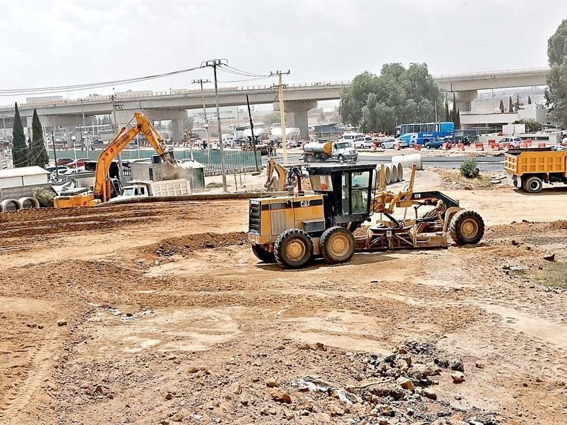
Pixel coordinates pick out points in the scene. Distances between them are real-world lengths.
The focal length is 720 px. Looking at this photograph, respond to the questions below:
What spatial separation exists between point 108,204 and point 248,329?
22979 millimetres

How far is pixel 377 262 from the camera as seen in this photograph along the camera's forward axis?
1840 centimetres

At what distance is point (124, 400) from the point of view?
925 cm

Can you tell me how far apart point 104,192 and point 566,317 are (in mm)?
28388

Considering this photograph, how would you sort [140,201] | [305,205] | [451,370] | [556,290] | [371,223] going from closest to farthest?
[451,370] → [556,290] → [305,205] → [371,223] → [140,201]

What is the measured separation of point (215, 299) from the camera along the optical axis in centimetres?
1517

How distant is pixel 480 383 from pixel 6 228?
22370 millimetres

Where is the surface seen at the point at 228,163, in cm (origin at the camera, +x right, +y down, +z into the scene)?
(-432, -388, 5668)

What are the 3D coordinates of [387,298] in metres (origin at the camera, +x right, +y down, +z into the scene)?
(2.15, 1.77, 14.82)

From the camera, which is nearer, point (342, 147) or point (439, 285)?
point (439, 285)

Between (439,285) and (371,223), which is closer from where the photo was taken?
(439,285)

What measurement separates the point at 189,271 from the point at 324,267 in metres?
3.68

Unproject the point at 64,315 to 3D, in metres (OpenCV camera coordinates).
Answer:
(-4.19, 1.97, 13.92)

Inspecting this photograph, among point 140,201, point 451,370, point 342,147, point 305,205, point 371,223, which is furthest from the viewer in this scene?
point 342,147

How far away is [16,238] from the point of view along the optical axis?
1015 inches

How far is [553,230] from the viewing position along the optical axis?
74.7 feet

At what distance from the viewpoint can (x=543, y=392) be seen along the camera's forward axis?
32.4ft

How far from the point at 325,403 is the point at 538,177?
90.5ft

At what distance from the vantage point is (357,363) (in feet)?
35.2

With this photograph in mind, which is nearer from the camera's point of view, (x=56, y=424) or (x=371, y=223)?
(x=56, y=424)

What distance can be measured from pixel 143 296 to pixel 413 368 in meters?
7.37

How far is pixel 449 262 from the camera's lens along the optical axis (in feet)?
58.6

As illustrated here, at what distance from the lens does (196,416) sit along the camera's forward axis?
337 inches
